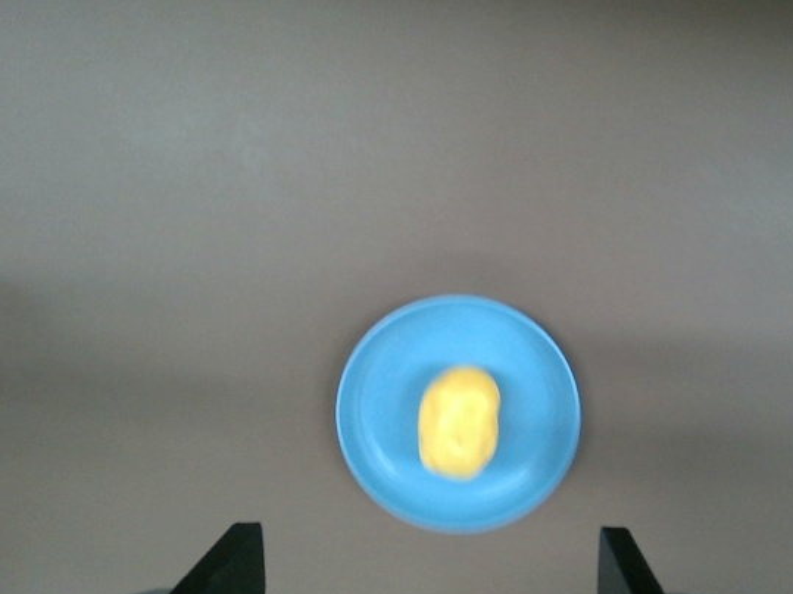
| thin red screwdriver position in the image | no thin red screwdriver in this image |
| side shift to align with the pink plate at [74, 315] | no pink plate visible |
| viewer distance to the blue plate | 479 mm |
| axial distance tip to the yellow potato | 266 mm |
